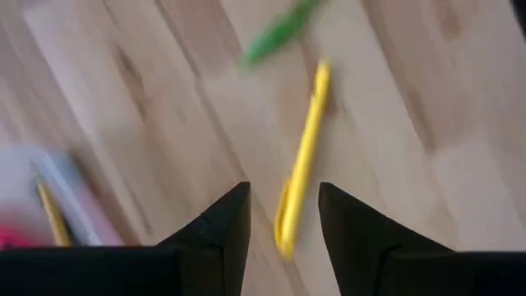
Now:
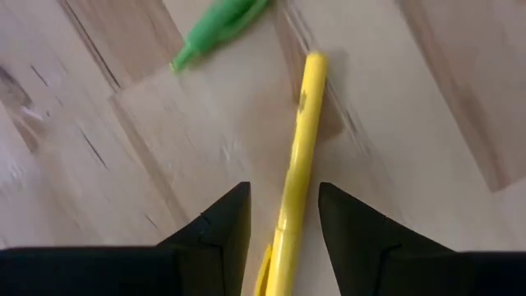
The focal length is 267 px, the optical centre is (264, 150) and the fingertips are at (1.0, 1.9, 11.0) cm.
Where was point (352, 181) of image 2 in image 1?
[342, 149]
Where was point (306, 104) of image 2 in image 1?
[316, 101]
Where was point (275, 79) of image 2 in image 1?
[298, 78]
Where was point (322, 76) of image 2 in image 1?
[327, 80]
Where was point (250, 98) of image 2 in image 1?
[282, 89]
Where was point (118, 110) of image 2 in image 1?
[200, 92]
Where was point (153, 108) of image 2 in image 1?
[222, 92]
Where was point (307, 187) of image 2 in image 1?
[313, 158]
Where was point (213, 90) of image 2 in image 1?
[260, 83]
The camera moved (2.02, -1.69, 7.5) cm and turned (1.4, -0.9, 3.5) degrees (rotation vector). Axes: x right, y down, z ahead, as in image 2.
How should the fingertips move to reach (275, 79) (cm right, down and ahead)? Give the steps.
In image 1: (298, 78)
Lens distortion: small
Corrected for the turn = (298, 78) rotated by (-1.4, 0.9, -3.5) degrees = (298, 83)
Shift in x = 298 - 275 = 23 px
Pixels from centre = 298 - 264 = 34 px
Depth = (focal length · move right - pixels from centre · move ahead) / shift = (267 · 2.02 - 34 · 7.5) / 23 = (539.34 - 255) / 23 = 284.34 / 23 = 12.4 cm
Right of the camera = (x - centre x) · depth / focal length = (275 - 264) · 12.4 / 267 = 0.5 cm
Down from the camera = (y - centre y) · depth / focal length = (79 - 150) · 12.4 / 267 = -3.3 cm
From the fingertips = (right, down, depth) - fingertips = (0.5, -3.3, 12.4) - (1.0, 1.9, 11.0) = (-0.5, -5.2, 1.4) cm
Between the fingers? no
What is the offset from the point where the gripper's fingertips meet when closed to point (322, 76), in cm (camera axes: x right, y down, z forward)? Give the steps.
In image 1: (327, 80)
Lens distortion: small
Corrected for the turn = (327, 80) rotated by (-1.4, 0.9, -3.5) degrees = (327, 83)
Shift in y = 83 - 76 = 7 px, too small to triangulate
Depth ≈ 11.1 cm
Right of the camera = (x - centre x) · depth / focal length = (322 - 264) · 11.1 / 267 = 2.4 cm
Down from the camera = (y - centre y) · depth / focal length = (76 - 150) · 11.1 / 267 = -3.1 cm
From the fingertips = (right, down, depth) - fingertips = (2.4, -3.1, 11.1) - (1.0, 1.9, 11.0) = (1.4, -5.0, 0.1) cm
Between the fingers? no
